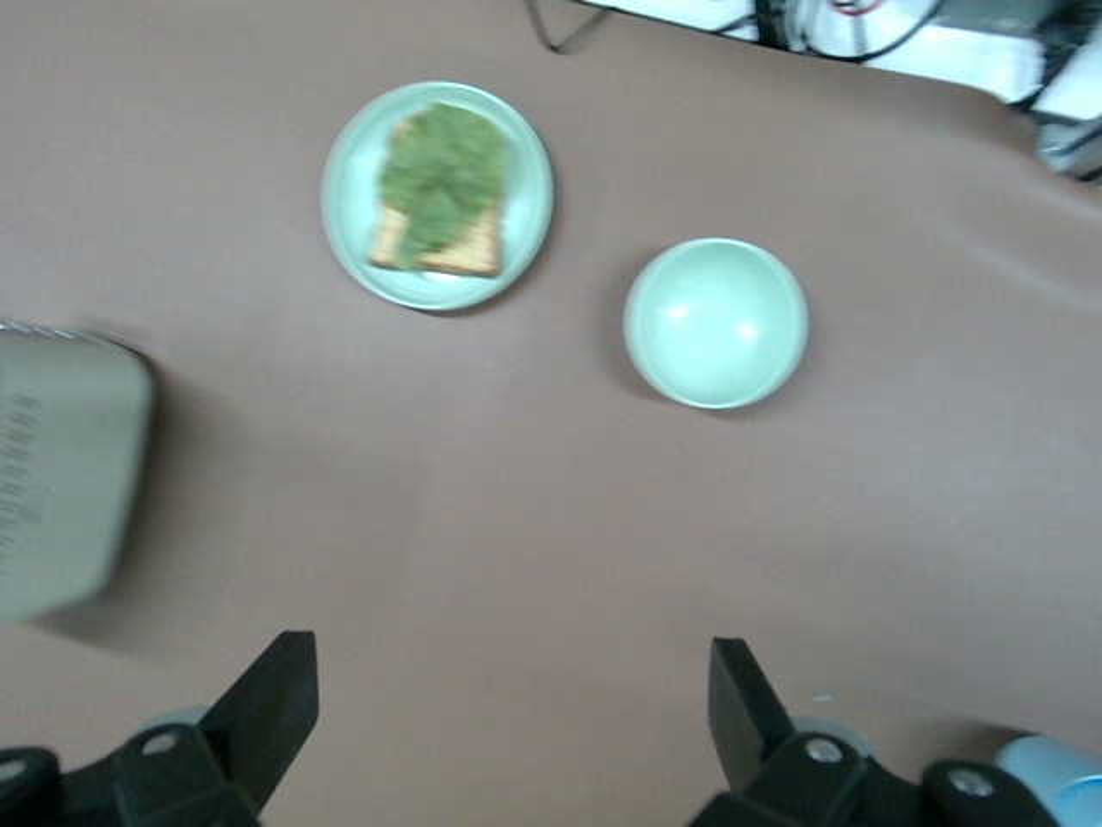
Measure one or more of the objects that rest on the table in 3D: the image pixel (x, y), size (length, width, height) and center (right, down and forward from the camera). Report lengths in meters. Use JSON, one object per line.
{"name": "mint green bowl", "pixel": [710, 323], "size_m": [0.142, 0.133, 0.047], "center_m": [0.135, -0.073, 0.559]}
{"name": "mint green plate", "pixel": [355, 159], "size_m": [0.199, 0.194, 0.027], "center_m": [-0.100, -0.191, 0.595]}

